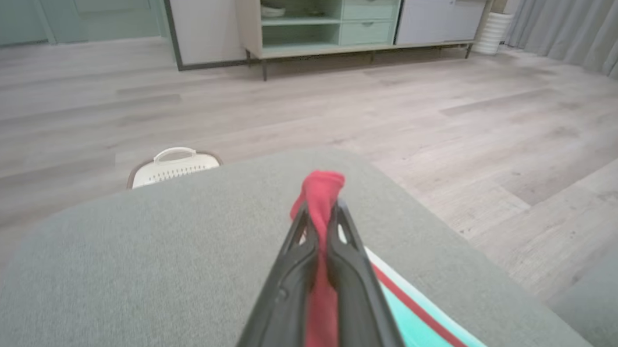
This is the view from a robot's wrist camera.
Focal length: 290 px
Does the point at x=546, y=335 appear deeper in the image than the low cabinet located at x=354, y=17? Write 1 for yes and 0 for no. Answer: 0
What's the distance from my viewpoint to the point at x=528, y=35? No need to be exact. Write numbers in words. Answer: Two hundred ninety-eight centimetres.
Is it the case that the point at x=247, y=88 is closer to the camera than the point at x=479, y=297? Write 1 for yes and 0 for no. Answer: 0
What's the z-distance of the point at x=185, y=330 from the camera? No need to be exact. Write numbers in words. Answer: Twenty-four centimetres.
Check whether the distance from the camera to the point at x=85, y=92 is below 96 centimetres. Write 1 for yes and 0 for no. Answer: 0
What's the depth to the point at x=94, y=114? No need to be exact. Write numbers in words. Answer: One hundred thirty-nine centimetres.
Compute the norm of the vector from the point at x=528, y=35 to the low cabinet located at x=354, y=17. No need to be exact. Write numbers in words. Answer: Two hundred forty centimetres.
